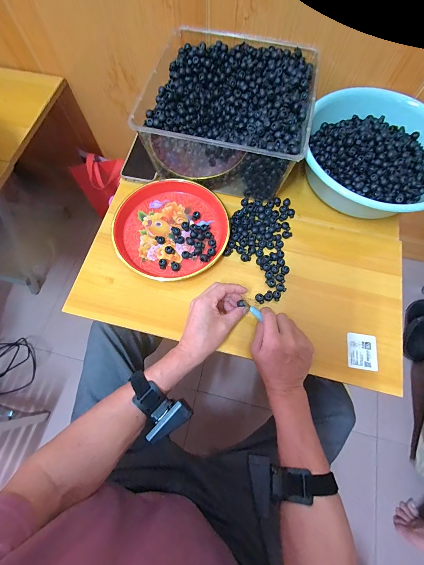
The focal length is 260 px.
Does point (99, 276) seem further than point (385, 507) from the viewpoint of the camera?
No

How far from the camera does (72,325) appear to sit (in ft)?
2.952

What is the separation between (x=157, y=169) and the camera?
517mm

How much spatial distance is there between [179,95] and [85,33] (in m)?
0.278

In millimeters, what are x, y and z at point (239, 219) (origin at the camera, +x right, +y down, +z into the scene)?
(53, -123, 511)

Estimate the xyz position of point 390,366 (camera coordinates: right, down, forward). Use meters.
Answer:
(0.299, 0.140, 0.436)

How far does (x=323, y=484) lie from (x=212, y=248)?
386mm

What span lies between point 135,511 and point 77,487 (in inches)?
3.26

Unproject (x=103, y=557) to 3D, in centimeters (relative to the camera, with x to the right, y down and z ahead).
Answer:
(-10.2, 25.8, 24.4)

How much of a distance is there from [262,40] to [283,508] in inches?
29.51

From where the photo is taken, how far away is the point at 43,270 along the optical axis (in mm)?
964

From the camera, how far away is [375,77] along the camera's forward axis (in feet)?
1.620

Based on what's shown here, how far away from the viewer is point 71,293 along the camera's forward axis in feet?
1.541

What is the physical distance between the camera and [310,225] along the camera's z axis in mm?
519

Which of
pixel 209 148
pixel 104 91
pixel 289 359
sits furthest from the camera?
pixel 104 91

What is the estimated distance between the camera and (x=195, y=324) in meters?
0.394

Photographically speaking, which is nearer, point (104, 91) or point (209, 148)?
point (209, 148)

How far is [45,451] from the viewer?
11.69 inches

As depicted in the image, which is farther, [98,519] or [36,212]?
[36,212]

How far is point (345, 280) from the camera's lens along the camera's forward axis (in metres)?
0.482

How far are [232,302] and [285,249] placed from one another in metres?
0.154

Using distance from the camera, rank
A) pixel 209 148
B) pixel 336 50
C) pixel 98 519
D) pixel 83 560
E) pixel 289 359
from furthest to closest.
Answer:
pixel 336 50, pixel 209 148, pixel 289 359, pixel 98 519, pixel 83 560

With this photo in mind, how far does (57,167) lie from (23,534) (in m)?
0.957
